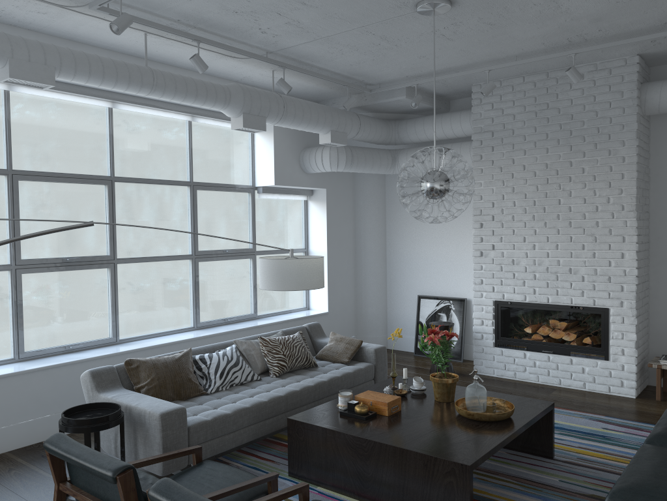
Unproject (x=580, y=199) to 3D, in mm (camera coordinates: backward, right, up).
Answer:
(-5712, 2438, 499)

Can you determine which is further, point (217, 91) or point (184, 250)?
point (184, 250)

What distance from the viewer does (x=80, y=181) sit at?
5.15 metres

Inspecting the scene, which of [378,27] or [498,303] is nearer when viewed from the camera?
[378,27]

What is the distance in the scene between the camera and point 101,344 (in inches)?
210

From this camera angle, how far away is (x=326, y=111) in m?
6.16

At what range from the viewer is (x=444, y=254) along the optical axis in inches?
288

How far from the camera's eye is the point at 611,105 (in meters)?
5.50

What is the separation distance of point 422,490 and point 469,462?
0.34 meters

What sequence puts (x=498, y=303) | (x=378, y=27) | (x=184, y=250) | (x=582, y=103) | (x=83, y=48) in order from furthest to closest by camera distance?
(x=184, y=250) → (x=498, y=303) → (x=582, y=103) → (x=83, y=48) → (x=378, y=27)

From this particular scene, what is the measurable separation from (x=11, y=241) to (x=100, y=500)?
1574 mm

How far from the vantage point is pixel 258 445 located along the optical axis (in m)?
4.41

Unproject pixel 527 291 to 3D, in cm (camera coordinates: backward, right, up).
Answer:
(-608, 204, -43)

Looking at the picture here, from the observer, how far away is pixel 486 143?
20.7 feet

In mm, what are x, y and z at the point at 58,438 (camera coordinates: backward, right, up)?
(-2692, -1280, -876)

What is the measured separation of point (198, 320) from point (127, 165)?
18.5 m

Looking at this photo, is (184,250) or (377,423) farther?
(184,250)

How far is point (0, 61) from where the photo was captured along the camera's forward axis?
146 inches

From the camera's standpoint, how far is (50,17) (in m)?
4.22

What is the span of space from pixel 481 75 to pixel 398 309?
3.23m

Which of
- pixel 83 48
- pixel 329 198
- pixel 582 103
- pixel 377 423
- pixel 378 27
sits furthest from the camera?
pixel 329 198

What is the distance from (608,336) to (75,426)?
15.5 feet

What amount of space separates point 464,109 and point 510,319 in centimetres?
264
